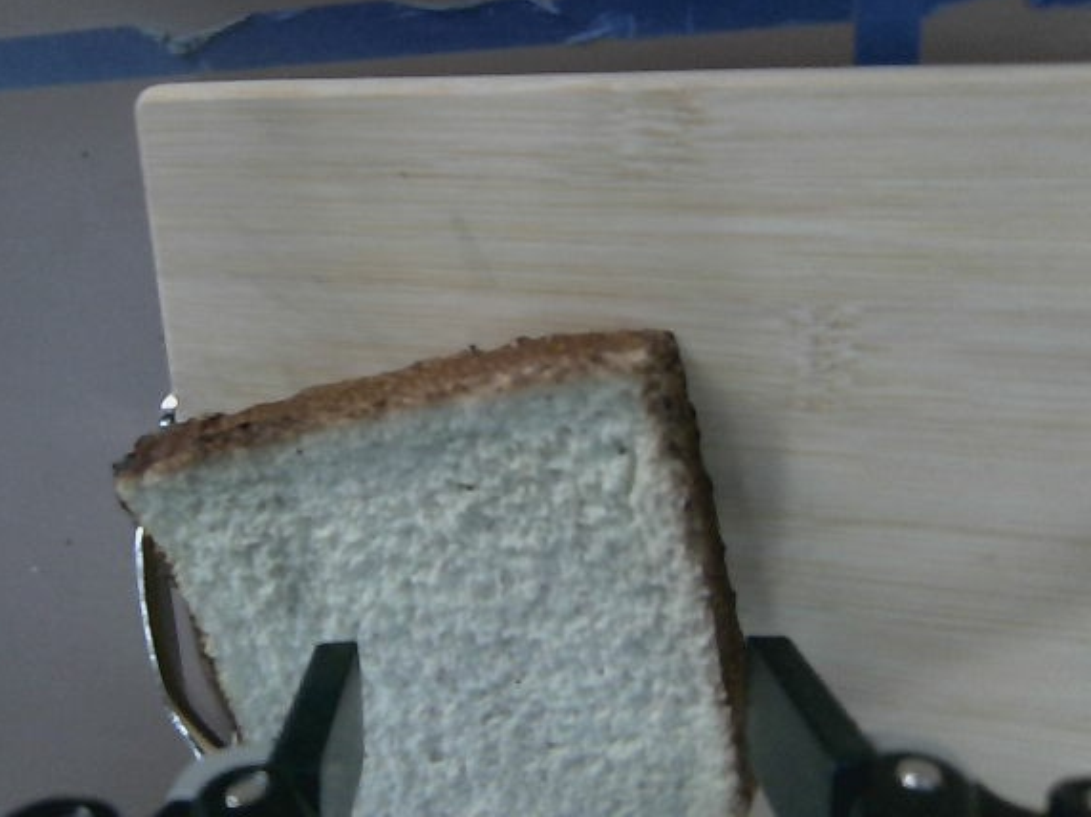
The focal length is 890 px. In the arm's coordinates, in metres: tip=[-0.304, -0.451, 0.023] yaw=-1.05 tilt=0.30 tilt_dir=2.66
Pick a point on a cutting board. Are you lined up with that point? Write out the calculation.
Cutting board: pixel (858, 243)
Going straight down, the gripper lands at: (548, 678)
Error right in the image ≈ 0.049 m
Error up in the image ≈ 0.076 m
Image right, in the arm's axes = (cos(yaw), sin(yaw)) = (cos(-1.05), sin(-1.05)) = (0.498, -0.867)
Image up, in the arm's axes = (-sin(yaw), cos(yaw)) = (0.867, 0.498)
Move = error right × image right + error up × image up = 0.049 × (0.498, -0.867) + 0.076 × (0.867, 0.498) = (0.090, -0.005) m
Target = tip + move = (-0.304, -0.451) + (0.090, -0.005) = (-0.214, -0.456) m
Distance to move = √(0.090² + (-0.005)²) = 0.090 m
Lined up (within 0.02 m)? 0.090 ≥ 0.02, so no
